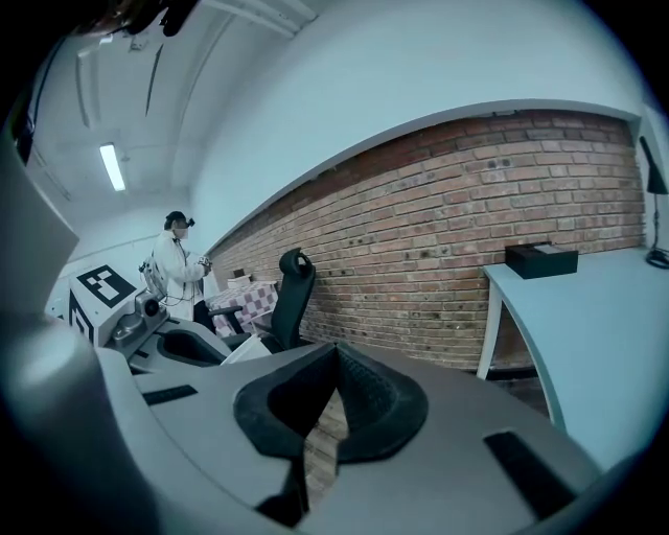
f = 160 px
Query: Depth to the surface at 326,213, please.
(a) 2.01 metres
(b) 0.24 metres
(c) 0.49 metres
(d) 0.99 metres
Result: (d) 0.99 metres
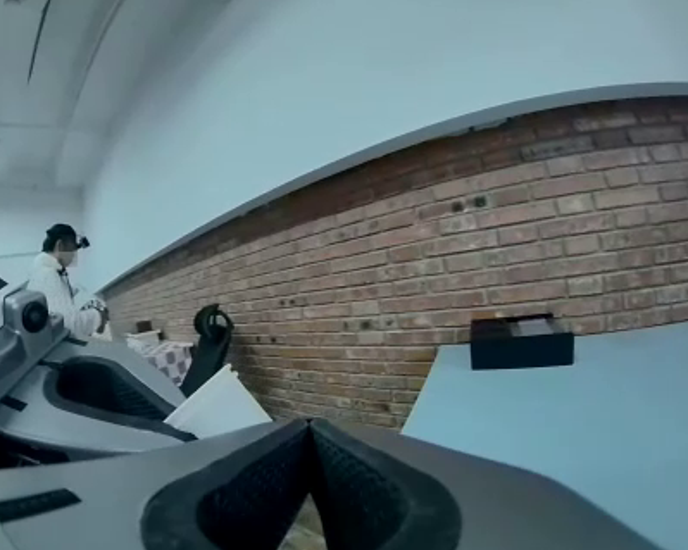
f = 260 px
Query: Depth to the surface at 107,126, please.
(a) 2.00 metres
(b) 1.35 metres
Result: (a) 2.00 metres
